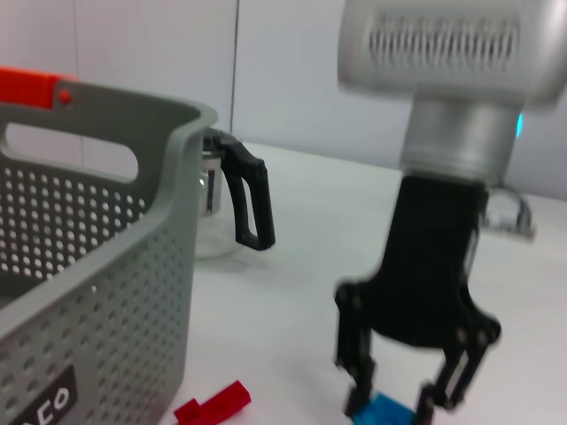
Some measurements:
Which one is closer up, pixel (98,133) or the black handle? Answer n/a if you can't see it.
pixel (98,133)
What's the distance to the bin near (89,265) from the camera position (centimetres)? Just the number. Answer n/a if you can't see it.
21.5
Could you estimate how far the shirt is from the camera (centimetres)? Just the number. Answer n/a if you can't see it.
n/a
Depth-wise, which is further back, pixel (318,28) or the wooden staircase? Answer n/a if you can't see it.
n/a
